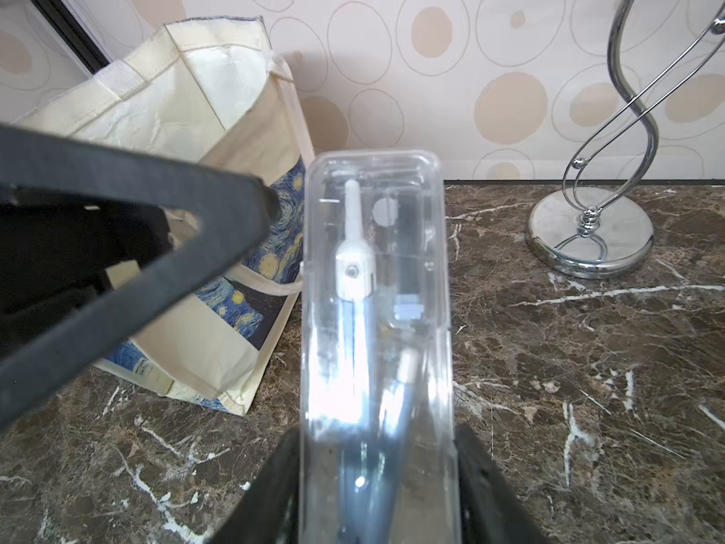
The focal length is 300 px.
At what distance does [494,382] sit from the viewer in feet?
1.086

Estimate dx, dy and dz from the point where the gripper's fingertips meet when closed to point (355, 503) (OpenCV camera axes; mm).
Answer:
(-7, 6, -16)

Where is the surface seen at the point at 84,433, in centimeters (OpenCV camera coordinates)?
(-38.4, 20.9, 44.3)

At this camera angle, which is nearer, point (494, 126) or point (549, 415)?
point (549, 415)

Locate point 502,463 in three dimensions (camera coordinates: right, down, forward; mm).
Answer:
(135, 172, 288)

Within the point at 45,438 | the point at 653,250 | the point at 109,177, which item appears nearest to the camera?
the point at 109,177

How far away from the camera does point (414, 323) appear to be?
0.090m

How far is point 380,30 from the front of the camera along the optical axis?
0.440 metres

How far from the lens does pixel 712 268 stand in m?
0.334

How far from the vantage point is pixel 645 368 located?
0.974 feet

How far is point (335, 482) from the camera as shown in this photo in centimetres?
8.0

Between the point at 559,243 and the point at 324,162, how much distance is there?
0.394m

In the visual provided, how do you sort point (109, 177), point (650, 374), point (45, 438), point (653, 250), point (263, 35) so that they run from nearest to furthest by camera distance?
1. point (109, 177)
2. point (650, 374)
3. point (263, 35)
4. point (653, 250)
5. point (45, 438)

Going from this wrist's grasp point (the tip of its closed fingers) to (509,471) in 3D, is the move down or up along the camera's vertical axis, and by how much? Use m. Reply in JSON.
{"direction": "down", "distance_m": 0.127}

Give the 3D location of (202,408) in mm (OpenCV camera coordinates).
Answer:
(-210, 168, 415)

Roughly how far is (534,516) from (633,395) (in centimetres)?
14.8

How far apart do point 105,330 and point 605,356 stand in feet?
1.338

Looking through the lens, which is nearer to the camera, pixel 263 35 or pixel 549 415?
pixel 549 415

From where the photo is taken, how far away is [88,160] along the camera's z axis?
6.1cm

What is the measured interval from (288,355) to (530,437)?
0.300 meters

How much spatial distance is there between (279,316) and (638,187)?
54.7 cm

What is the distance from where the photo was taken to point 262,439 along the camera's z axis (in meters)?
0.367

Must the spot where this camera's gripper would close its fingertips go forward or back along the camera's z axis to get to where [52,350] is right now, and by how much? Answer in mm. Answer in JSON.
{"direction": "back", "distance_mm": 33}

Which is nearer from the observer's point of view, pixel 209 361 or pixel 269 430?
pixel 209 361

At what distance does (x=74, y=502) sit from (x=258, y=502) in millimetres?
506

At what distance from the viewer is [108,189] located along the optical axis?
0.063 metres

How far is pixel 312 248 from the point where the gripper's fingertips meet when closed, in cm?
6.1
